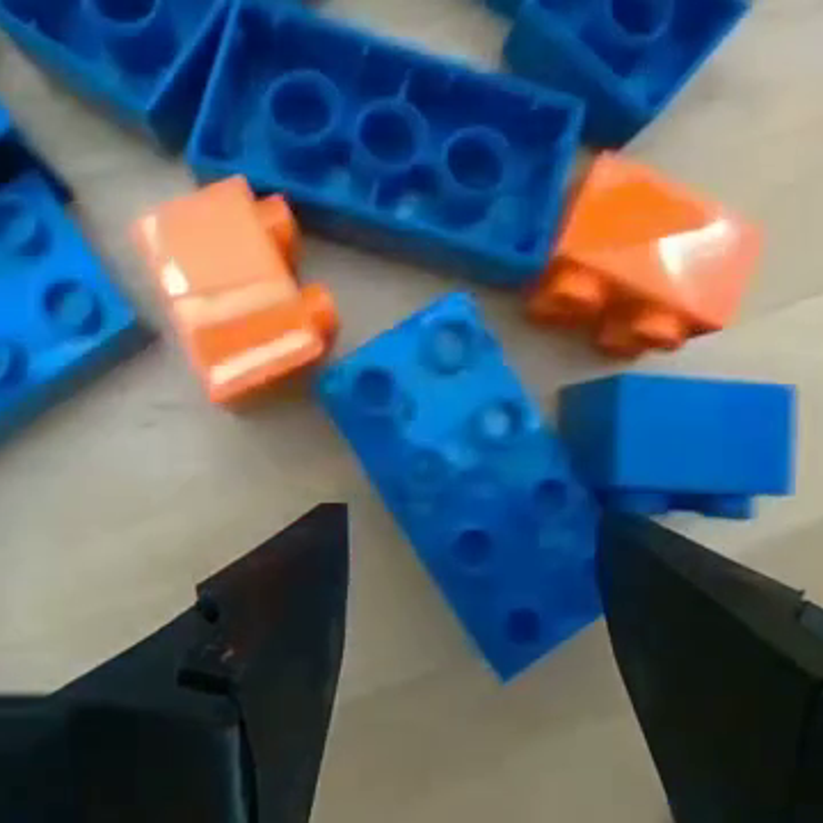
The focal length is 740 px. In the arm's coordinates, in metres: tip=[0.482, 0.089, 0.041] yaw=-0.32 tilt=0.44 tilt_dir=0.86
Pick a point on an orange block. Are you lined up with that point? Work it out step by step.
Orange block: pixel (654, 259)
Going straight down, the gripper lands at: (437, 535)
Offset right in the picture ≈ 0.036 m
Offset up in the picture ≈ 0.047 m
Picture right, in the arm's axes = (cos(yaw), sin(yaw)) = (cos(-0.32), sin(-0.32)) = (0.949, -0.315)
Picture up, in the arm's axes = (-sin(yaw), cos(yaw)) = (0.315, 0.949)
Move = offset right * picture right + offset up * picture up = 0.036 * (0.949, -0.315) + 0.047 * (0.315, 0.949) = (0.049, 0.033) m
Goal = tip + move = (0.482, 0.089) + (0.049, 0.033) = (0.531, 0.122) m
Length of the move = sqrt(0.049^2 + 0.033^2) = 0.059 m
Lined up (within 0.02 m)? 0.059 >= 0.02, so no
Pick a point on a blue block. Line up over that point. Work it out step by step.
Blue block: pixel (426, 401)
Going straight down, the gripper lands at: (437, 535)
Offset right in the picture ≈ -0.002 m
Offset up in the picture ≈ 0.024 m
Picture right, in the arm's axes = (cos(yaw), sin(yaw)) = (cos(-0.32), sin(-0.32)) = (0.949, -0.315)
Picture up, in the arm's axes = (-sin(yaw), cos(yaw)) = (0.315, 0.949)
Move = offset right * picture right + offset up * picture up = -0.002 * (0.949, -0.315) + 0.024 * (0.315, 0.949) = (0.006, 0.023) m
Goal = tip + move = (0.482, 0.089) + (0.006, 0.023) = (0.488, 0.112) m
Length of the move = sqrt(0.006^2 + 0.023^2) = 0.024 m
Already lined up (within 0.02 m)? 0.024 >= 0.02, so no
